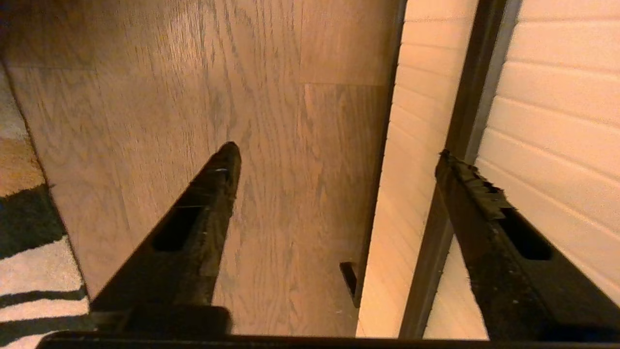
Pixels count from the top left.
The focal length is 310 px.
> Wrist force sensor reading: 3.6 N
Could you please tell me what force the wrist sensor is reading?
3.6 N
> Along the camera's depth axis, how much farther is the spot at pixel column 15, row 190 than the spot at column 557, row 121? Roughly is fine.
Something like 25 cm.
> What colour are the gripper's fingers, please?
The gripper's fingers are black.
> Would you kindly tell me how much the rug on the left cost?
Sorry, the photo can't show that.
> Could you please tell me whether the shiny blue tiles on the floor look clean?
The floor isn't blue tile; it has a brown wood-grain surface.
